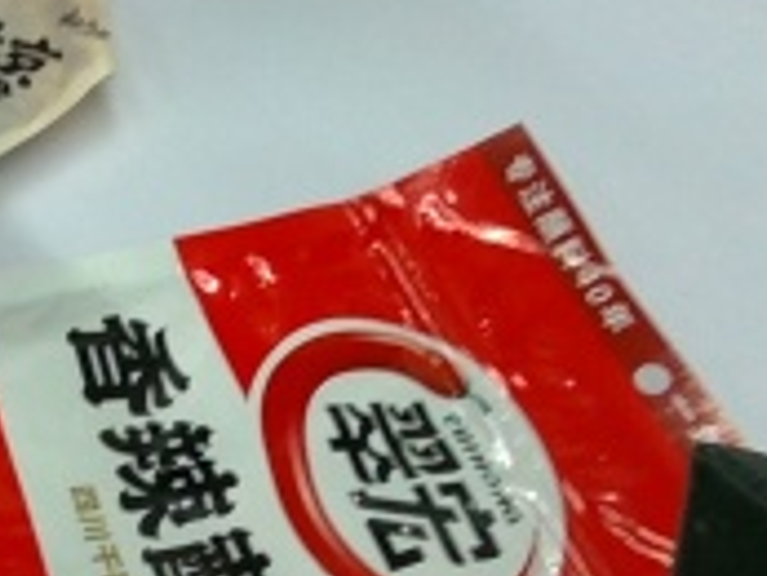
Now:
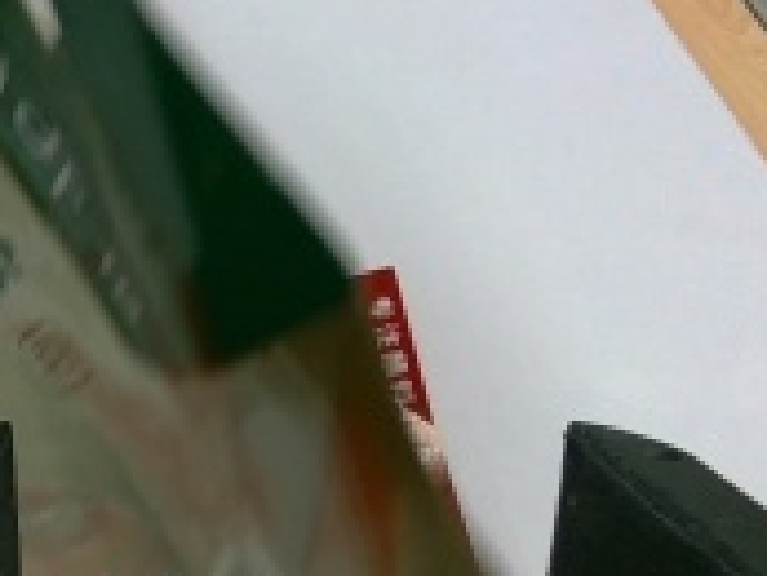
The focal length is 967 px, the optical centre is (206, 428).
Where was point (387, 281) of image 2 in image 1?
[518, 138]
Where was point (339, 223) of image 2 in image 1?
[431, 106]
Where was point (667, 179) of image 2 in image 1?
[748, 6]
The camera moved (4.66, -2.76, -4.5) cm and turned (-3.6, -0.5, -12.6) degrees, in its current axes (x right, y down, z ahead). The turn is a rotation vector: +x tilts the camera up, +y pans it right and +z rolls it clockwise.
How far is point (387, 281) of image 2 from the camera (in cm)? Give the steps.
Match in image 1: (518, 138)
Lens distortion: small
With the camera's turn undone = (518, 138) rotated by (3.6, 0.5, 12.6) degrees = (597, 148)
Disparity in x = 597 − 387 = 210 px
Pixels from centre = 597 − 206 = 391 px
Depth = (focal length × move right − pixels from centre × move ahead) / disparity = (967 × 4.66 − 391 × (-4.5)) / 210 = (4506.22 − (-1759.5)) / 210 = 6265.72 / 210 = 29.8 cm
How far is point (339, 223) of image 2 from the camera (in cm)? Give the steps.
Match in image 1: (431, 106)
Lens distortion: small
With the camera's turn undone = (431, 106) rotated by (3.6, 0.5, 12.6) degrees = (518, 96)
Disparity in x = 518 − 339 = 179 px
Pixels from centre = 518 − 206 = 312 px
Depth = (focal length × move right − pixels from centre × move ahead) / disparity = (967 × 4.66 − 312 × (-4.5)) / 179 = (4506.22 − (-1404)) / 179 = 5910.22 / 179 = 33.0 cm
